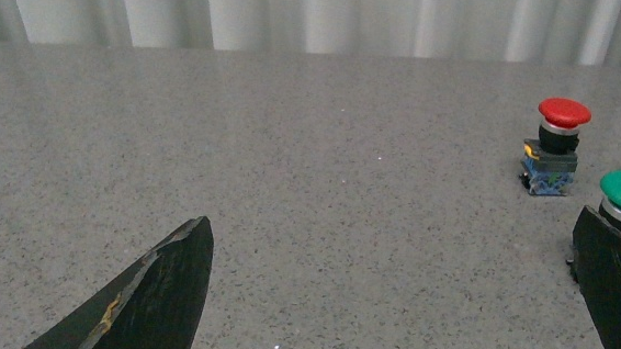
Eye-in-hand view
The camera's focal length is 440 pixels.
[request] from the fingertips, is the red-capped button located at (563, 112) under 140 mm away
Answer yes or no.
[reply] no
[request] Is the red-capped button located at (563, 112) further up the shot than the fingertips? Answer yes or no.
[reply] yes
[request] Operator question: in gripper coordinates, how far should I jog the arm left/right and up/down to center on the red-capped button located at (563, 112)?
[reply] 159 mm to the right / 83 mm down
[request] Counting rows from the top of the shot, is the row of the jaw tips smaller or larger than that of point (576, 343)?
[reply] smaller
